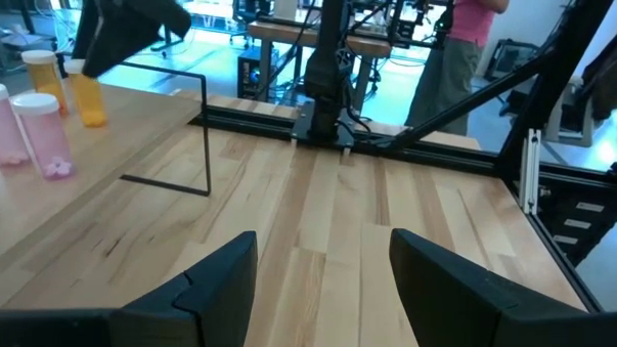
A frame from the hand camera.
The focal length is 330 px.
- the pink medicine bottle at pixel <36, 106> sideways distance from gripper: left: 18.9 cm
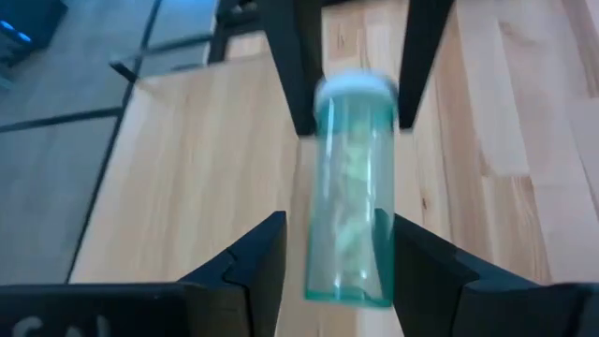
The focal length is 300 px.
- the pale teal-green medicine bottle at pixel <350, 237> sideways distance from gripper: right: 0.2 cm
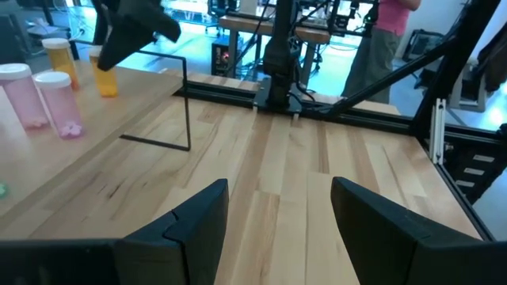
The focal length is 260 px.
- the pink medicine bottle at pixel <53, 81> sideways distance from gripper: left: 19.2 cm
